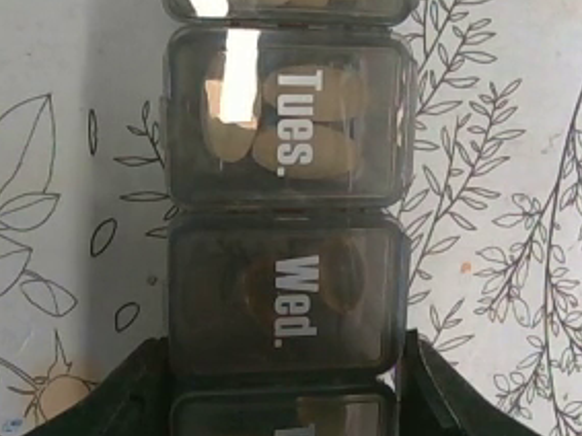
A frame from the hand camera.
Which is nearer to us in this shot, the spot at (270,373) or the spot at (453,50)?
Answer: the spot at (270,373)
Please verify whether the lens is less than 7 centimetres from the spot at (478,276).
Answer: no
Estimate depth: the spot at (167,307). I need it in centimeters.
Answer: 12.8 centimetres
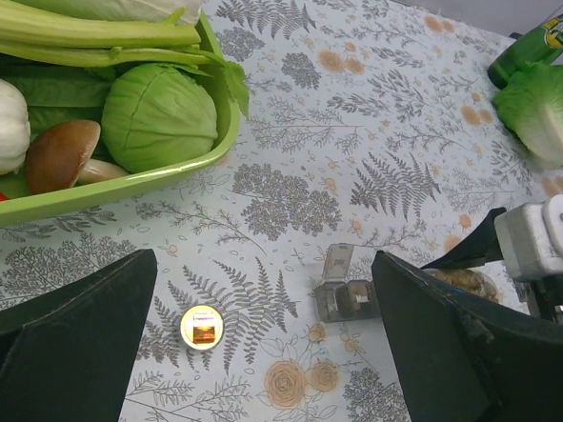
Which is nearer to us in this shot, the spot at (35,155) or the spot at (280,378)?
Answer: the spot at (35,155)
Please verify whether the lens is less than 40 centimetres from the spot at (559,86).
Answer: no
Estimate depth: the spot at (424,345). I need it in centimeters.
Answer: 10.5 centimetres
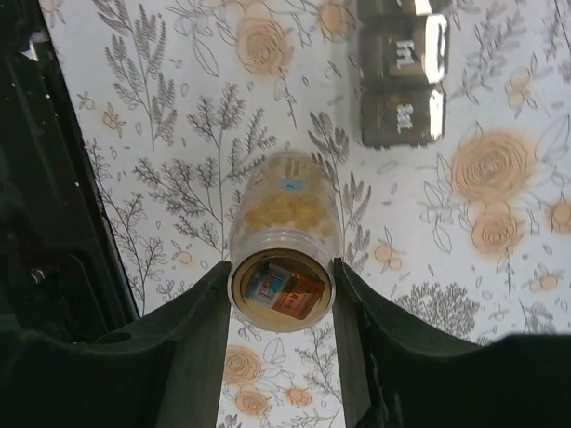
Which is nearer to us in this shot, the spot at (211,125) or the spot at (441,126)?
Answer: the spot at (441,126)
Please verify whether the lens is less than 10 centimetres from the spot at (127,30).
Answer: no
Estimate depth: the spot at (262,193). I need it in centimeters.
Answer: 16.1 centimetres
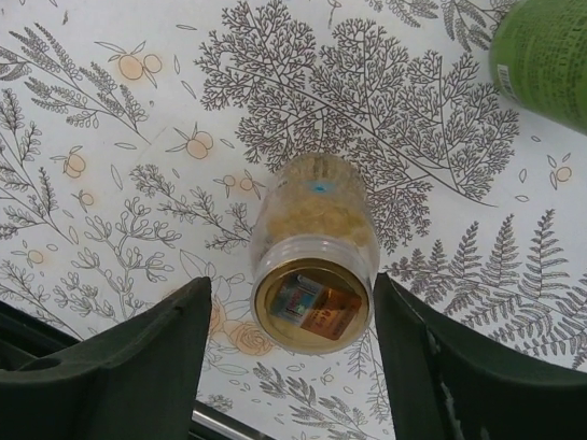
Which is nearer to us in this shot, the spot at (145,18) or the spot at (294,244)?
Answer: the spot at (294,244)
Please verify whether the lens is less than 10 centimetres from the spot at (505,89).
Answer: no
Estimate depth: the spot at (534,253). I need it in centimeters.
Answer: 22.4 centimetres
